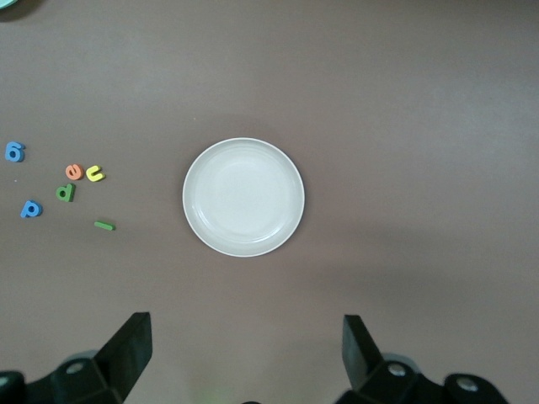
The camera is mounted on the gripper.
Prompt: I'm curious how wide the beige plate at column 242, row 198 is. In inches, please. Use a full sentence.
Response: Side to side, the width of the beige plate at column 242, row 198 is about 8.0 in.

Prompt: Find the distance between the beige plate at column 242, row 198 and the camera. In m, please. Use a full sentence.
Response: Seen from the camera, the beige plate at column 242, row 198 lies at a depth of 0.554 m.

